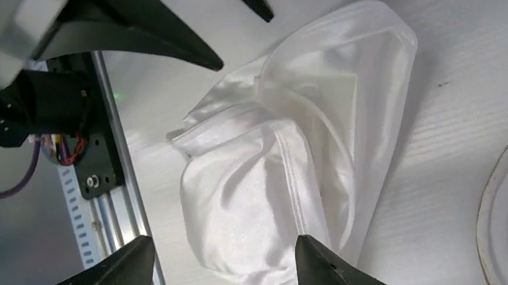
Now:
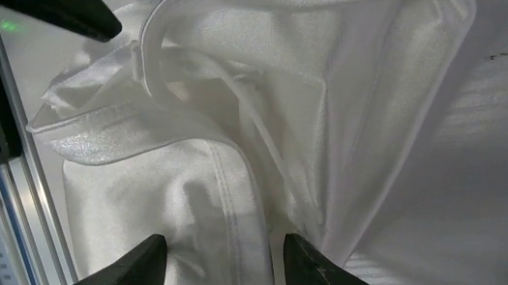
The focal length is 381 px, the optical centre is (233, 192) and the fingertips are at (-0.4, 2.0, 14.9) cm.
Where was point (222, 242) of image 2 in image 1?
[288, 200]
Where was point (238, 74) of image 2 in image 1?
[305, 95]
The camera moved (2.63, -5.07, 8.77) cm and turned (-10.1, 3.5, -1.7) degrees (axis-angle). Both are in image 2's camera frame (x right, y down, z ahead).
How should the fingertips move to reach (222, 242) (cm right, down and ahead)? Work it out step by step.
Same point in image 1: (288, 200)
Lens distortion: small
Without the rotation = (288, 200) rotated by (10.1, -3.5, 1.7) degrees = (266, 134)
Shift in y = 134 − 242 = -108 px
Pixels from centre = 134 − 192 = -58 px
Depth = (focal length × move down − pixels from centre × move ahead) / shift = (381 × (-5.07) − (-58) × 8.77) / (-108) = (-1931.67 − (-508.66)) / (-108) = -1423.01 / (-108) = 13.2 cm
Right of the camera = (x − centre x) × depth / focal length = (222 − 233) × 13.2 / 381 = -0.4 cm
Down from the camera = (y − centre y) × depth / focal length = (242 − 192) × 13.2 / 381 = 1.7 cm
From the fingertips = (right, down, depth) − fingertips = (-0.4, 1.7, 13.2) − (-0.4, 2.0, 14.9) = (0.0, -0.3, -1.7) cm
Between the fingers? maybe
